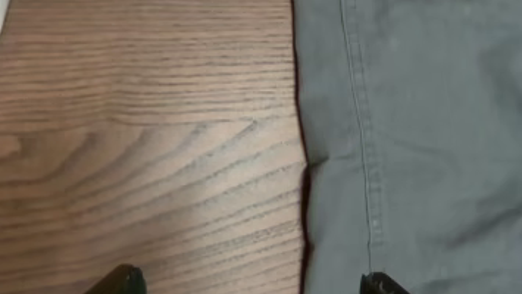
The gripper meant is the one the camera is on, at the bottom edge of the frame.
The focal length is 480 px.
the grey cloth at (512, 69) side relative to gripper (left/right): Right.
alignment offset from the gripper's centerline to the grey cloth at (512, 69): Right: 18.0 cm, then down: 4.1 cm.
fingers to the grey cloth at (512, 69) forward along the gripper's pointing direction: 24.4 cm.
